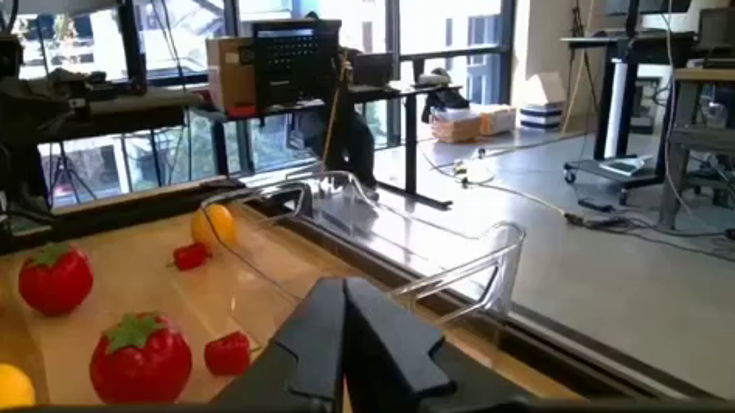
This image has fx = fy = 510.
Prompt: Relative to the TCP, is the tomato seen at (142, 356) off to the right?
Response: nope

Prompt: Ignoring left-right and up-down, how far ahead of the fingers along the gripper's pointing direction is the tomato seen at (142, 356) in inches?
Response: 7.2 inches

Prompt: What vertical correction in the tool frame aligns the tool tip with the tomato seen at (142, 356) in inches?
Response: down by 5.9 inches

